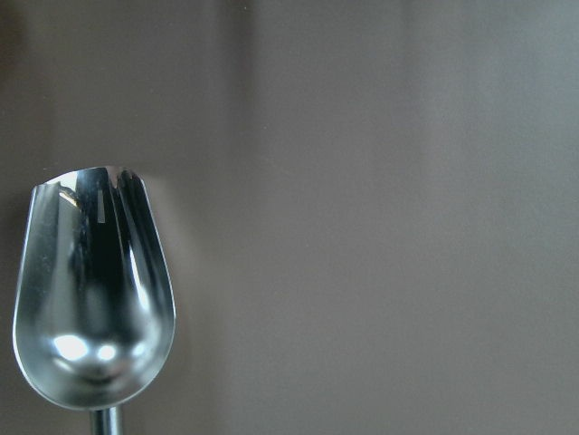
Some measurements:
pixel (59, 54) camera range - 27.3 centimeters
distance between pixel (59, 54) and pixel (322, 96) - 17.5 centimeters
lens-to-pixel (454, 191) distance - 28.6 centimeters
pixel (417, 358) distance from pixel (375, 143) - 15.2 centimeters
